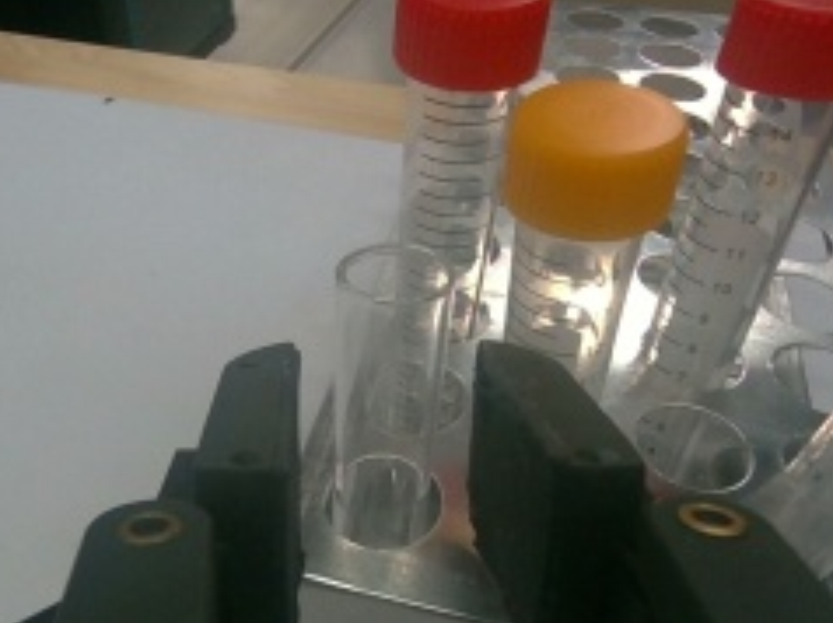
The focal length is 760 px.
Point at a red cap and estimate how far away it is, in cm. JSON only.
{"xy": [810, 43], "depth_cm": 9.7}
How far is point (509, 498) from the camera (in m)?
0.087
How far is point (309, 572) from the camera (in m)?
0.110
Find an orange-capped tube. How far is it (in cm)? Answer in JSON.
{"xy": [596, 141], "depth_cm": 8.5}
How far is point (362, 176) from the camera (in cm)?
32.2
